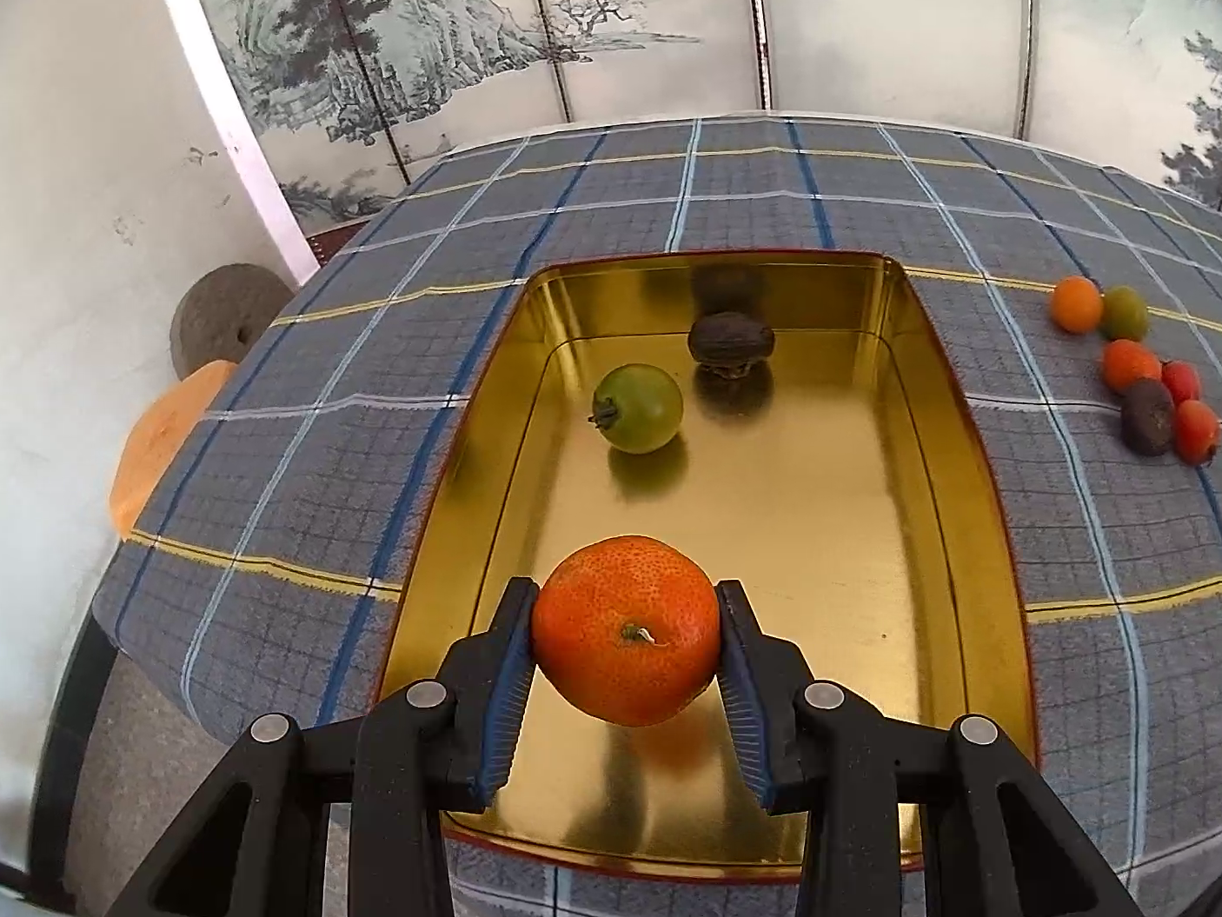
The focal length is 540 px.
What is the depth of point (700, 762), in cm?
14.4
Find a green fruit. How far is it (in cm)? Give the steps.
Pixel: (636, 404)
Endpoints: (606, 375), (670, 440)
Apparent span = sqrt((670 - 606)^2 + (440 - 375)^2) = 91 px
Physical span ≈ 3.6 cm
Distance = focal length * physical span / apparent span = 540 * 3.6 / 91 = 21.4 cm
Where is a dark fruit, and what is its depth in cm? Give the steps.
Pixel: (723, 342)
Endpoints: (693, 324), (763, 359)
Apparent span = sqrt((763 - 693)^2 + (359 - 324)^2) = 78 px
Physical span ≈ 3.5 cm
Distance = focal length * physical span / apparent span = 540 * 3.5 / 78 = 24.2 cm
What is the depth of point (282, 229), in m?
1.362
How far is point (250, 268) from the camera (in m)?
1.228
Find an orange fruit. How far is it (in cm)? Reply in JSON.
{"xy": [627, 616], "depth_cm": 9.7}
